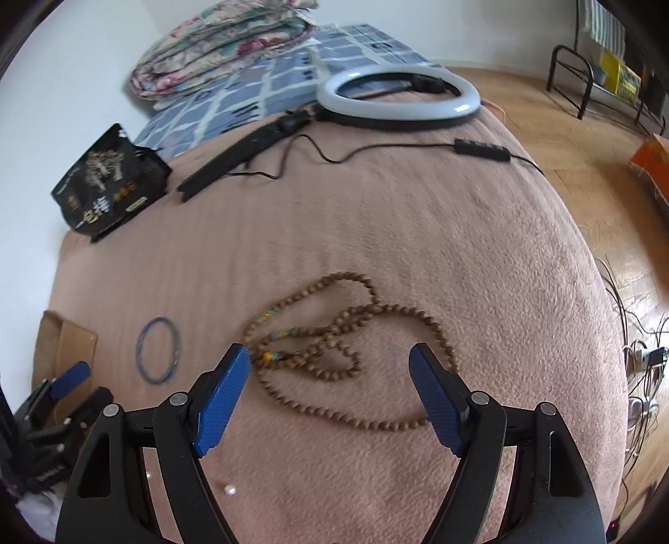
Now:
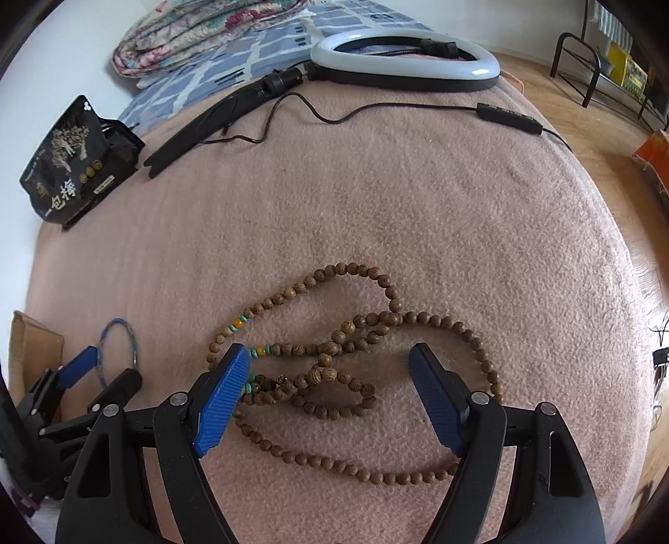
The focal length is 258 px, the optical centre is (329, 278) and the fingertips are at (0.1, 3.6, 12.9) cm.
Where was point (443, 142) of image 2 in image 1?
[421, 177]
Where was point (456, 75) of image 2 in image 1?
[438, 115]
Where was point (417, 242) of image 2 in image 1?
[394, 257]
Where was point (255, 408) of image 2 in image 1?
[278, 373]
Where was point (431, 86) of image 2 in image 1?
[417, 127]
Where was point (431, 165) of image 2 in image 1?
[410, 197]
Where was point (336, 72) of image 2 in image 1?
[338, 115]
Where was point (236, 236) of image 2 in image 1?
[262, 252]
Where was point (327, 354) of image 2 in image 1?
[329, 332]
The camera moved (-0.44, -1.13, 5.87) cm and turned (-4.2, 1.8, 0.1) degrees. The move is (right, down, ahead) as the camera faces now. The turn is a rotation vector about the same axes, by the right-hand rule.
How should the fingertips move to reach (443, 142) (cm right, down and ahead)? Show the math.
Same point in image 1: (421, 177)
Lens distortion: too large to triangulate
Depth ≈ 16.2 cm
Right of the camera ≈ 8.6 cm
Down from the camera ≈ -10.2 cm
Offset = (right, down, depth) − fingertips = (8.6, -10.2, 16.2) − (0.1, 3.6, 12.9) = (8.5, -13.8, 3.3) cm
Is that point where the fingertips would close? no
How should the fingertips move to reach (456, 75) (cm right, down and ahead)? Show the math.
Same point in image 1: (438, 115)
Lens distortion: too large to triangulate
Depth ≈ 16.8 cm
Right of the camera ≈ 12.3 cm
Down from the camera ≈ -19.6 cm
Offset = (right, down, depth) − fingertips = (12.3, -19.6, 16.8) − (0.1, 3.6, 12.9) = (12.2, -23.2, 3.9) cm
Is that point where the fingertips would close? no
